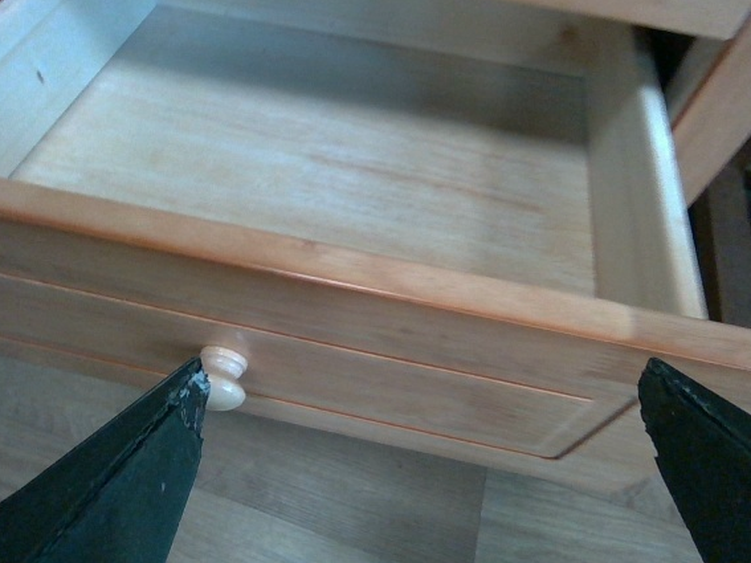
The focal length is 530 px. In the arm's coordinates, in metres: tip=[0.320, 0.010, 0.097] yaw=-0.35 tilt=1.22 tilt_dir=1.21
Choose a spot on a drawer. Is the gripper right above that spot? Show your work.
Drawer: pixel (409, 187)
Going straight down, the gripper lands at: (372, 538)
Error right in the image ≈ 0.018 m
Error up in the image ≈ 0.186 m
Image right, in the arm's axes = (cos(yaw), sin(yaw)) = (cos(-0.35), sin(-0.35)) = (0.939, -0.343)
Image up, in the arm's axes = (-sin(yaw), cos(yaw)) = (0.343, 0.939)
Move = error right × image right + error up × image up = 0.018 × (0.939, -0.343) + 0.186 × (0.343, 0.939) = (0.081, 0.168) m
Target = tip + move = (0.320, 0.010) + (0.081, 0.168) = (0.401, 0.178) m
Length of the move = √(0.081² + 0.168²) = 0.187 m
Lined up (within 0.02 m)? 0.187 ≥ 0.02, so no
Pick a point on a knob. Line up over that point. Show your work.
Knob: pixel (224, 364)
Going straight down, the gripper lands at: (372, 538)
Error right in the image ≈ -0.059 m
Error up in the image ≈ 0.045 m
Image right, in the arm's axes = (cos(yaw), sin(yaw)) = (cos(-0.35), sin(-0.35)) = (0.939, -0.343)
Image up, in the arm's axes = (-sin(yaw), cos(yaw)) = (0.343, 0.939)
Move = error right × image right + error up × image up = -0.059 × (0.939, -0.343) + 0.045 × (0.343, 0.939) = (-0.040, 0.062) m
Target = tip + move = (0.320, 0.010) + (-0.040, 0.062) = (0.280, 0.072) m
Length of the move = √((-0.040)² + 0.062²) = 0.074 m
Already lined up (within 0.02 m)? 0.074 ≥ 0.02, so no
